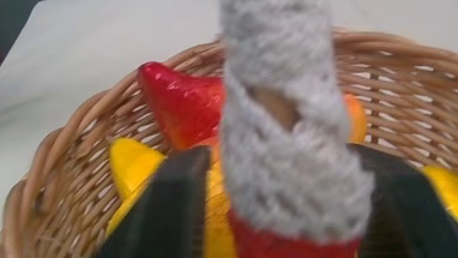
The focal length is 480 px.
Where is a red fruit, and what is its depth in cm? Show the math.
Location: (184, 102)
Endpoints: (168, 139), (184, 74)
Size in the image = sqrt((184 - 168)^2 + (139 - 74)^2) = 67 px
True size: about 3.0 cm
Depth = focal length * true size / size in the image = 480 * 3.0 / 67 = 21.5 cm
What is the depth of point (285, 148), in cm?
6.2
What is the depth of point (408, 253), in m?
0.062
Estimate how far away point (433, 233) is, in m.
0.064
